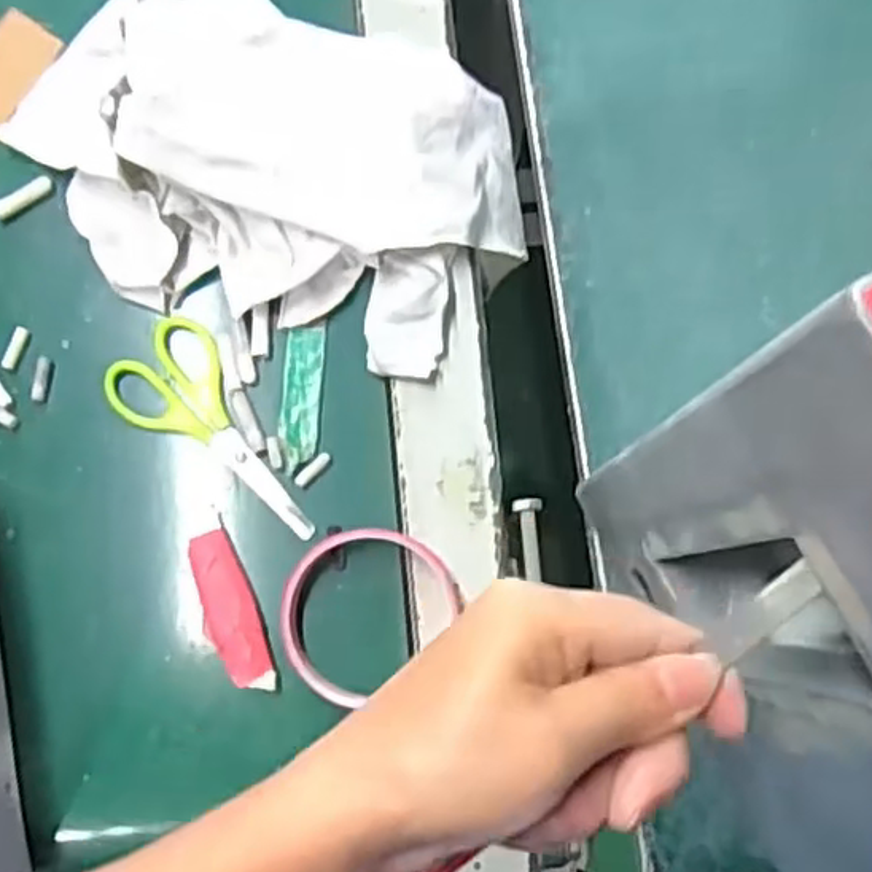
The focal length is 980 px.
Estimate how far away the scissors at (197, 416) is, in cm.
49.3
